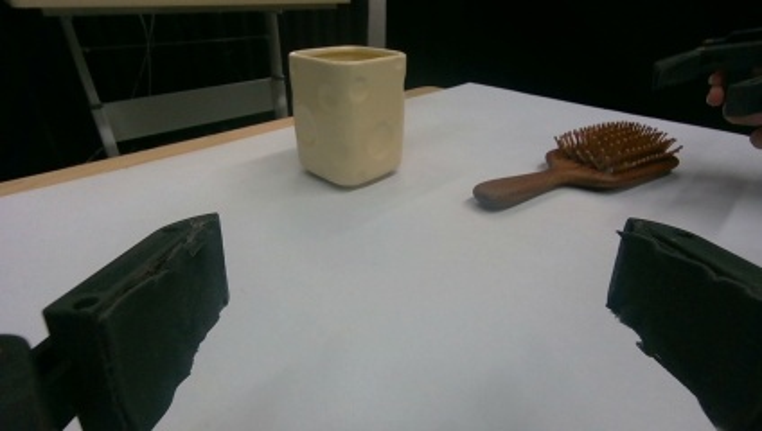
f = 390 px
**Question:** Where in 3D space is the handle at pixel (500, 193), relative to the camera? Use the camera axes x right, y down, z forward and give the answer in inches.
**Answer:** (3.9, -0.7, 12.6)

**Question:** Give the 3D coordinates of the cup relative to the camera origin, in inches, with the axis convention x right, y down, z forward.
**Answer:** (-1.0, -4.2, 11.8)

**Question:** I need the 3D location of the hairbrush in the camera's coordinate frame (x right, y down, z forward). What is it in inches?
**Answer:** (8.6, -2.2, 14.3)

